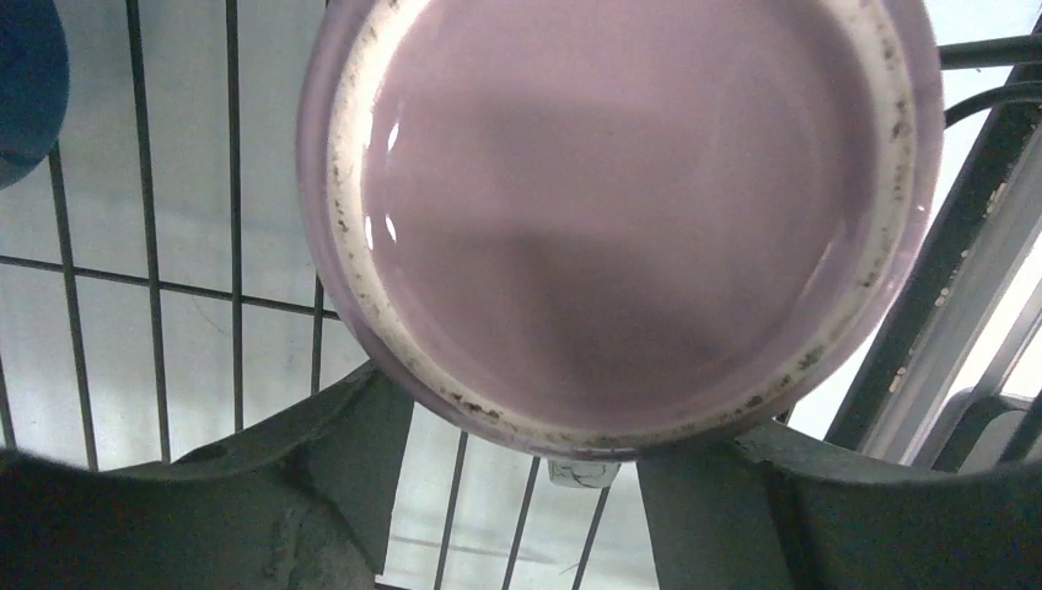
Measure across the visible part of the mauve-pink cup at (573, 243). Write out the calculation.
Real size ≈ 8.2 cm
Opposite edges: (309, 243), (920, 243)
Size in pixels = 920 - 309 = 611 px
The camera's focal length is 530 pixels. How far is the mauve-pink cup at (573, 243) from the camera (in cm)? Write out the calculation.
Distance = focal length × real size / size in pixels = 530 × 8.2 / 611 = 7.1 cm
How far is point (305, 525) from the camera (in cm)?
7.4
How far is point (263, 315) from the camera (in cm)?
17.8
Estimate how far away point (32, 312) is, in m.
0.182
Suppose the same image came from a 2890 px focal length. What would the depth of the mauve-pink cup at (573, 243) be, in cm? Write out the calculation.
Distance = focal length × real size / size in pixels = 2890 × 8.2 / 611 = 38.8 cm
